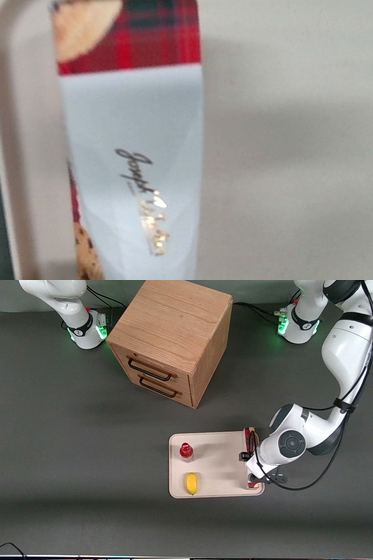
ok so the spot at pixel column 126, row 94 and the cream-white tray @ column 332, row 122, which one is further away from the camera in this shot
the cream-white tray @ column 332, row 122

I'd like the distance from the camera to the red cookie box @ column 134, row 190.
11.5 cm

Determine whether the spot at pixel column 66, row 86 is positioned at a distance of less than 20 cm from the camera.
yes

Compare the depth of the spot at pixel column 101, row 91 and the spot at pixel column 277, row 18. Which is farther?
the spot at pixel column 277, row 18

